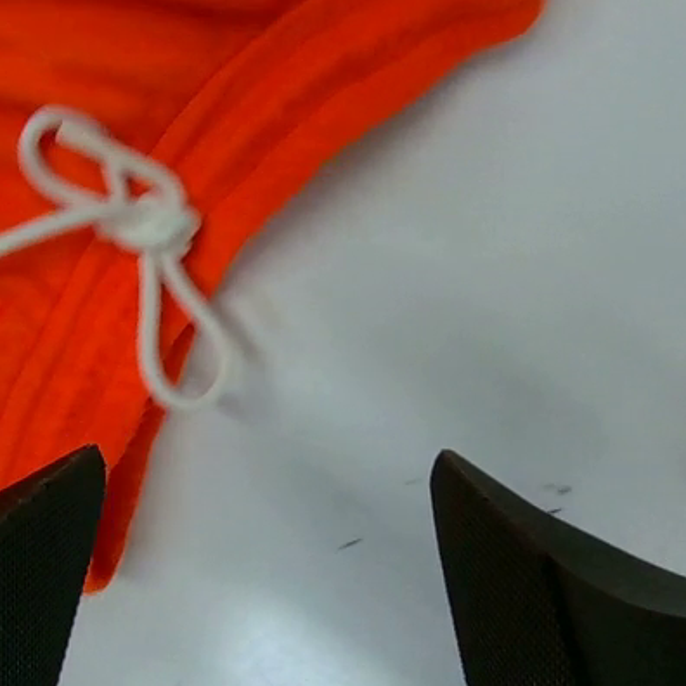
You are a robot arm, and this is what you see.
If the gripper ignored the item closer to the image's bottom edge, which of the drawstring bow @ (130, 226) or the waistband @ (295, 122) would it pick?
the waistband

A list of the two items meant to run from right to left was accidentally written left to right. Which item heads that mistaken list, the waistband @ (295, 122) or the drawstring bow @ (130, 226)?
the drawstring bow

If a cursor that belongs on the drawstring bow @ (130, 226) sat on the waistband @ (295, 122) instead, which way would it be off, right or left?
right

